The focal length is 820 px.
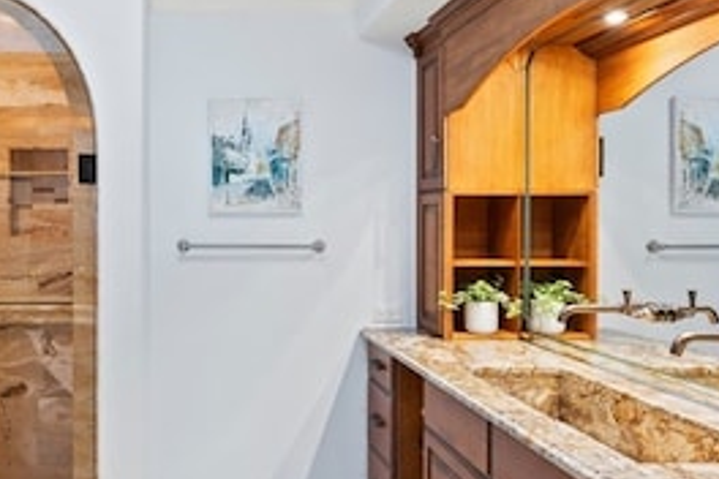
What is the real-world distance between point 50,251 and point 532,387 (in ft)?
8.44

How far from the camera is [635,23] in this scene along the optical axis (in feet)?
10.0

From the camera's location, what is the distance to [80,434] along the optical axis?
2.85 metres

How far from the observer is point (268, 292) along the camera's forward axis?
4.01 meters

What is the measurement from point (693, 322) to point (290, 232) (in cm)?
180

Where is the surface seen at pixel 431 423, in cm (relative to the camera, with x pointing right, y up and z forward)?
(23, -66, 307)

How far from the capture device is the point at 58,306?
4.24 metres

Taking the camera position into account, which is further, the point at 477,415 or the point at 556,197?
the point at 556,197

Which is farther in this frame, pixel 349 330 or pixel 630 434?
pixel 349 330

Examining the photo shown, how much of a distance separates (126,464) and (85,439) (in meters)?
0.19

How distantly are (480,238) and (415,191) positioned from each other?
383mm

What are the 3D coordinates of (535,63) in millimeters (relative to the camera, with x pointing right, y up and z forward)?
(694, 732, 3663)

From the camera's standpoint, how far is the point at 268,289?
4.01 metres

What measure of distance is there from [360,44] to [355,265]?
3.53 ft

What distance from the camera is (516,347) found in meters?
3.55

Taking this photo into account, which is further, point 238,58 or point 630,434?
point 238,58

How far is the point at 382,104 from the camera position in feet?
13.6

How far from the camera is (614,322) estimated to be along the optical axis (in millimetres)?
3353

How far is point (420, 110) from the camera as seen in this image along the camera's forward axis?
163 inches

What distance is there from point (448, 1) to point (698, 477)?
223 cm

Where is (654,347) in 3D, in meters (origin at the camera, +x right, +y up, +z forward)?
(0.97, -0.37, 3.09)
